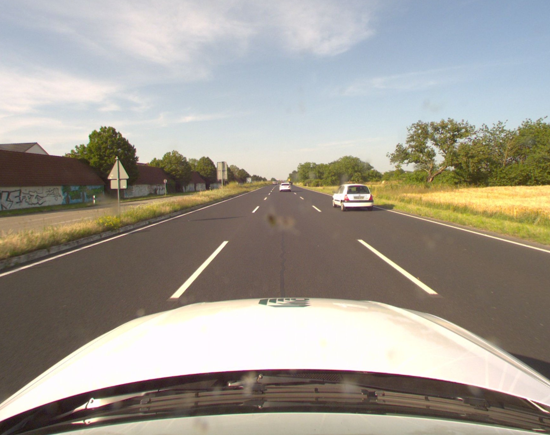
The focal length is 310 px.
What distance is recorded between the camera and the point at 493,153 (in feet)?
112

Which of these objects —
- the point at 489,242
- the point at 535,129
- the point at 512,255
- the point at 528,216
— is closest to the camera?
the point at 512,255

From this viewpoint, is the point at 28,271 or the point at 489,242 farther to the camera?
the point at 489,242

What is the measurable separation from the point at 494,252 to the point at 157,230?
9545 mm

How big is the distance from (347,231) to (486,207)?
981 centimetres

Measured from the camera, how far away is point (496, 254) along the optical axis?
638cm

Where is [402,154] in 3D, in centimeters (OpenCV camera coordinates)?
(1620, -803, 3851)

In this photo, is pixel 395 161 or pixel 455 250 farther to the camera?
pixel 395 161

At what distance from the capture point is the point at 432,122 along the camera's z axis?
1369 inches

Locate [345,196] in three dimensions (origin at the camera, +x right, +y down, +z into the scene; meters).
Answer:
(3.52, -1.05, 15.32)

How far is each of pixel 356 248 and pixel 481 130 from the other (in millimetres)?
37303

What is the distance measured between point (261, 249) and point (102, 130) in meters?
52.0

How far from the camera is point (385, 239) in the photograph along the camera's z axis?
27.2 ft

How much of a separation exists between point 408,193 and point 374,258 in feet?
82.2

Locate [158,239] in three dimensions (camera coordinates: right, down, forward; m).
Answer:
(-3.30, 0.58, 8.96)

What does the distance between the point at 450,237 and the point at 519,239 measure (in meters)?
1.55

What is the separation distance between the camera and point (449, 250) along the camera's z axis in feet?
22.7

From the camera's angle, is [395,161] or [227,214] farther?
[395,161]

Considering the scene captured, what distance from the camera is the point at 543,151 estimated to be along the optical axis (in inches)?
1196

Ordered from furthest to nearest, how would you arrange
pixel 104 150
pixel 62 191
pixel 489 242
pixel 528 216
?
pixel 104 150 → pixel 62 191 → pixel 528 216 → pixel 489 242

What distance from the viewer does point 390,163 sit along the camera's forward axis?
4037cm

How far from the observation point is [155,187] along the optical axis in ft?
220

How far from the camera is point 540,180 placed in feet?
104
